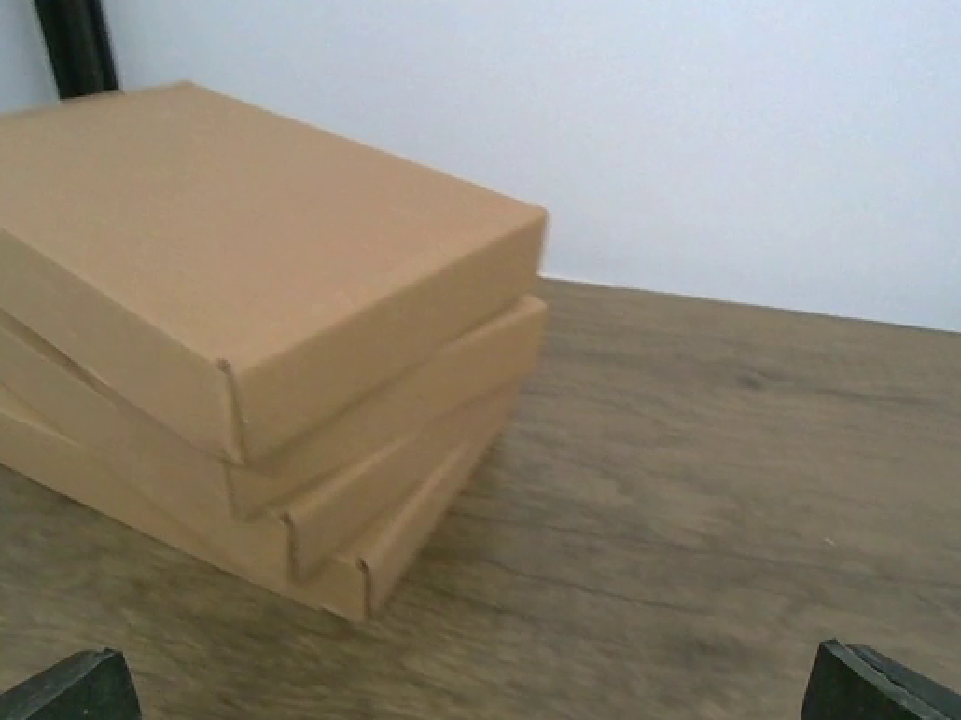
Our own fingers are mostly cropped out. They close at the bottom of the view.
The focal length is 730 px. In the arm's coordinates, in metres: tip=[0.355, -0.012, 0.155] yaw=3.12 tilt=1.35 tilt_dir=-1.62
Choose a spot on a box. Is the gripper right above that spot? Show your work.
Box: pixel (237, 263)
Going straight down, the gripper lands: below the image
Offset right in the image ≈ -0.064 m
Offset up in the image ≈ 0.140 m
Image right, in the arm's axes = (cos(yaw), sin(yaw)) = (cos(3.12), sin(3.12)) = (-1.000, 0.022)
Image up, in the arm's axes = (-sin(yaw), cos(yaw)) = (-0.022, -1.000)
Move = offset right × image right + offset up × image up = -0.064 × (-1.000, 0.022) + 0.140 × (-0.022, -1.000) = (0.061, -0.141) m
Goal = tip + move = (0.355, -0.012) + (0.061, -0.141) = (0.416, -0.153) m
Length of the move = √(0.061² + (-0.141)²) = 0.154 m
Lined up (within 0.02 m)? 0.154 ≥ 0.02, so no
